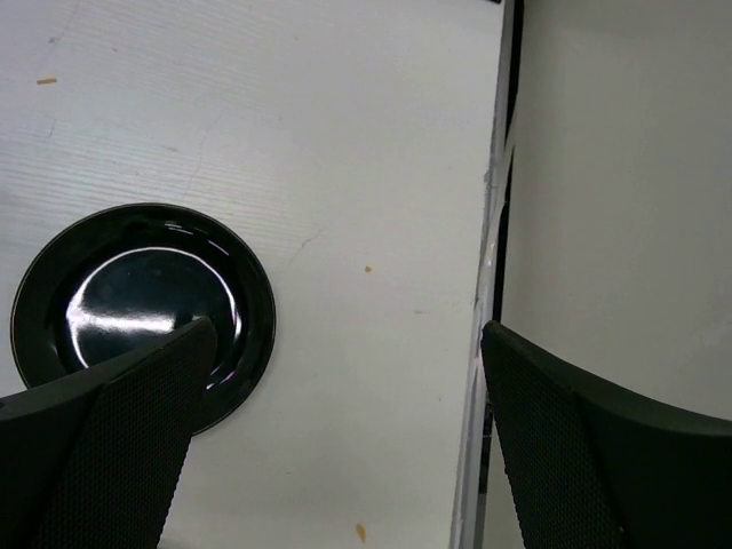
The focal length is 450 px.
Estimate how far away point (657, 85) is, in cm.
27.2
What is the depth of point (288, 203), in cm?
32.6
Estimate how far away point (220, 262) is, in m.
0.298
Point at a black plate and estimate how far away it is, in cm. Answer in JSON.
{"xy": [130, 273], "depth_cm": 28.5}
